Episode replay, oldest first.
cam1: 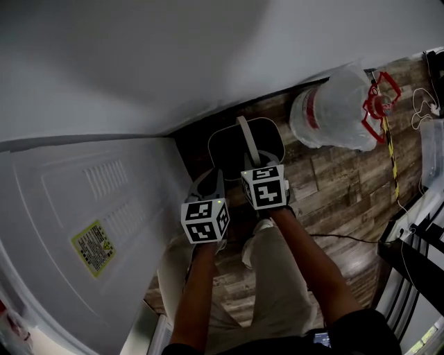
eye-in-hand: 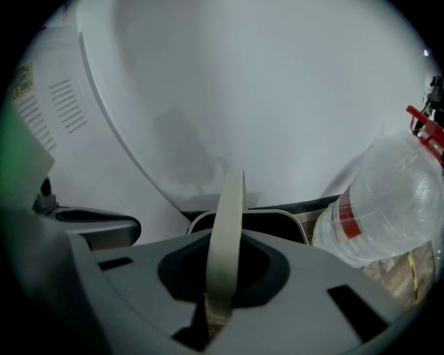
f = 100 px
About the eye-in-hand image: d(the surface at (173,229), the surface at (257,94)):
50 centimetres
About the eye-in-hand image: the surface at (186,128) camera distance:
19 centimetres
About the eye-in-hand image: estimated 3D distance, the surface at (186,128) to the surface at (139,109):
11 centimetres
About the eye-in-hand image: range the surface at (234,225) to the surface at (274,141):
19 centimetres
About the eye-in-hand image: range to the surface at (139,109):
15 centimetres
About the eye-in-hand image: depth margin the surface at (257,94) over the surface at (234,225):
6 centimetres
